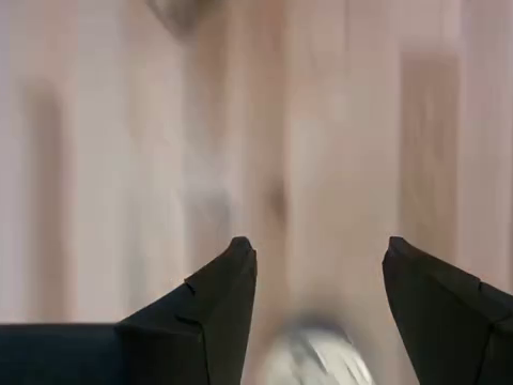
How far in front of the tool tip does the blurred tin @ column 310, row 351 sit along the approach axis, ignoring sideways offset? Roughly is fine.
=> Around 12 cm to go.
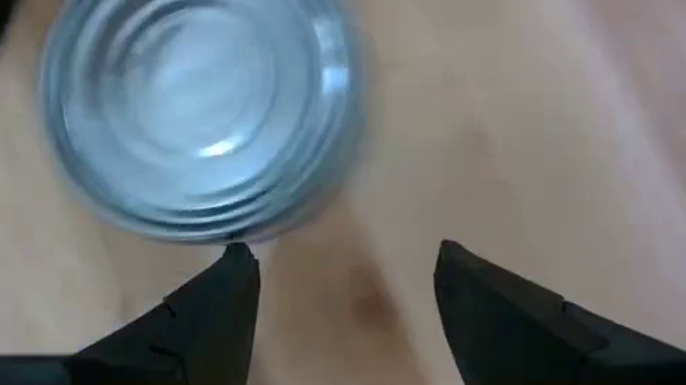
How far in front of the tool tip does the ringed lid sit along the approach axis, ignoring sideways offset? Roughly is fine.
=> Around 4 cm to go.
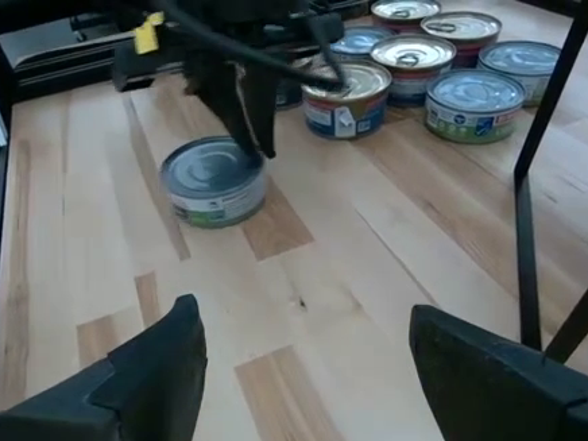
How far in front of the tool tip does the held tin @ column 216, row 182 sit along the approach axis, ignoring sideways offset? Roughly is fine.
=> Around 24 cm to go.
